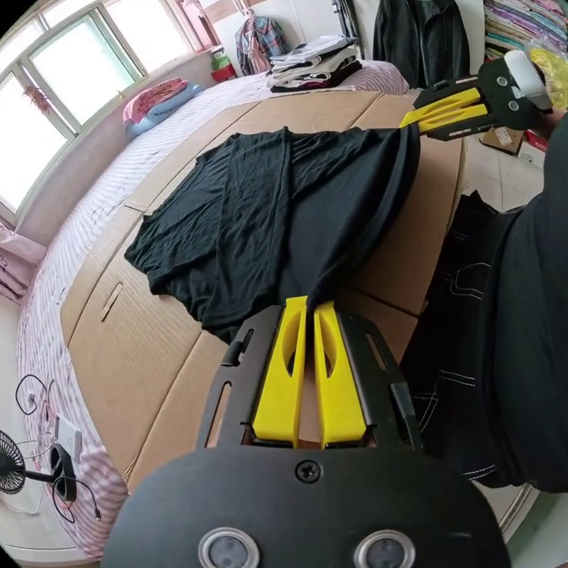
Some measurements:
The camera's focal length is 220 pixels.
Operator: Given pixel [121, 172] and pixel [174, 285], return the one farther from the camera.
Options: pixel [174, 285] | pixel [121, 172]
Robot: pixel [121, 172]
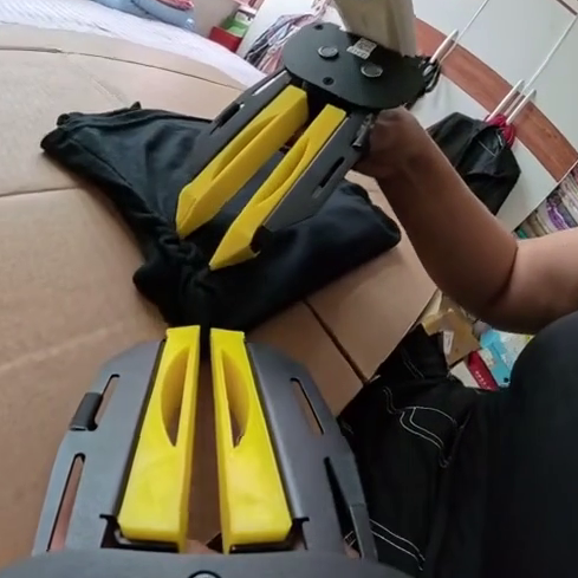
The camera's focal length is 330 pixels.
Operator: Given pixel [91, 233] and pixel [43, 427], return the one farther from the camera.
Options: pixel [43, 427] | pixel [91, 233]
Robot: pixel [91, 233]
